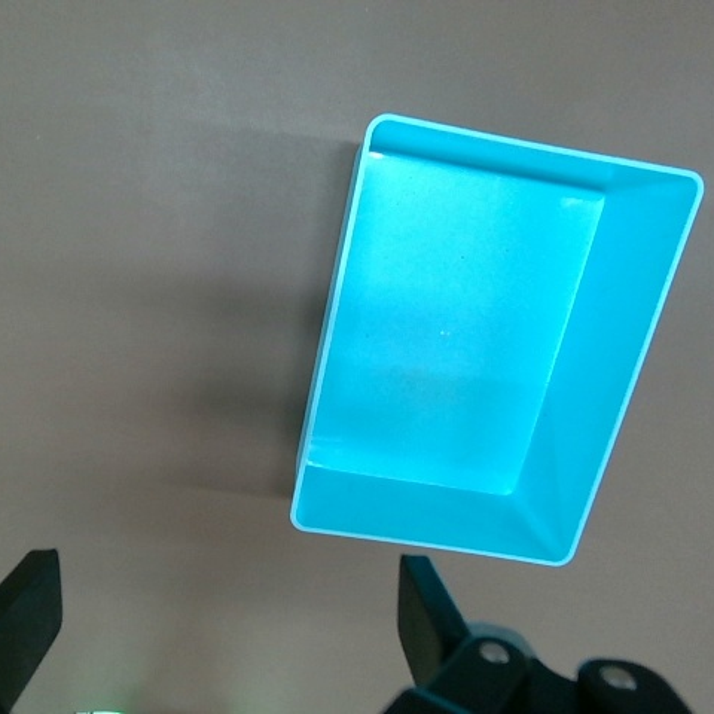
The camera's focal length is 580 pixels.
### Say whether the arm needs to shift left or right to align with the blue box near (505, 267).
right

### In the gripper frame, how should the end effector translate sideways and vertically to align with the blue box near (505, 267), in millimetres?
218 mm right; 101 mm up

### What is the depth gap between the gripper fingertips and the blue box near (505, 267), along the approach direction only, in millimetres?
352 mm

